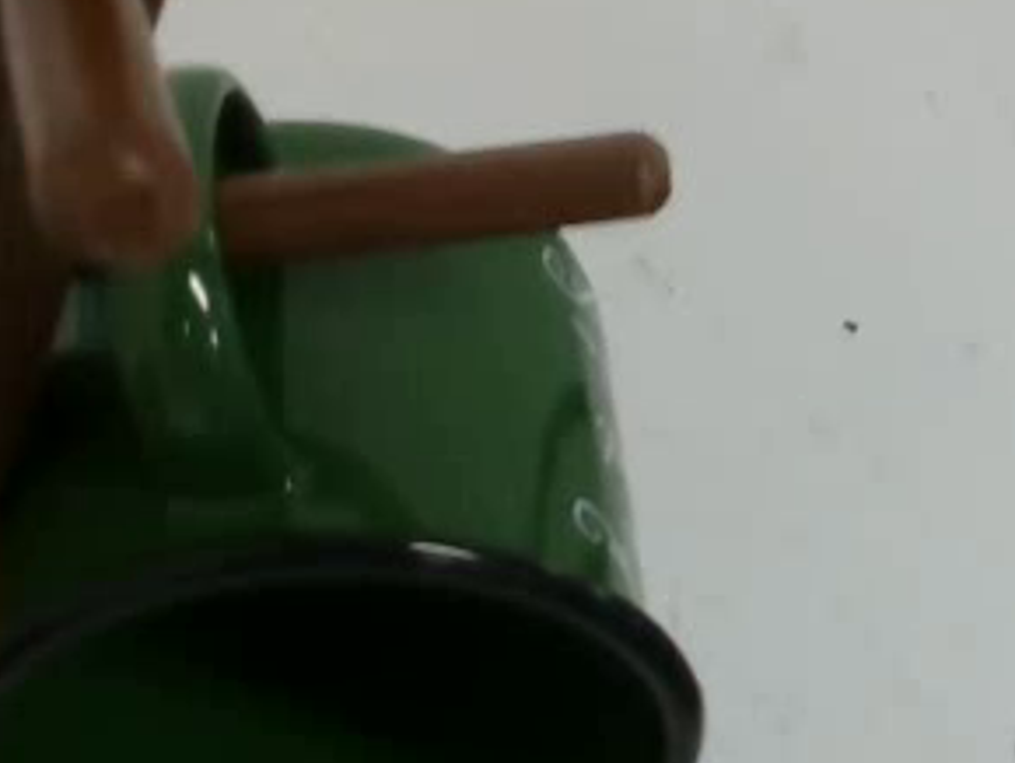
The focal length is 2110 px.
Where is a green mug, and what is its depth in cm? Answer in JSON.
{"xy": [320, 673], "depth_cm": 30.6}
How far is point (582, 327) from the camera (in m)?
0.283
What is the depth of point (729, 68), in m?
0.488
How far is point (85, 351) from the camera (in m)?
0.245
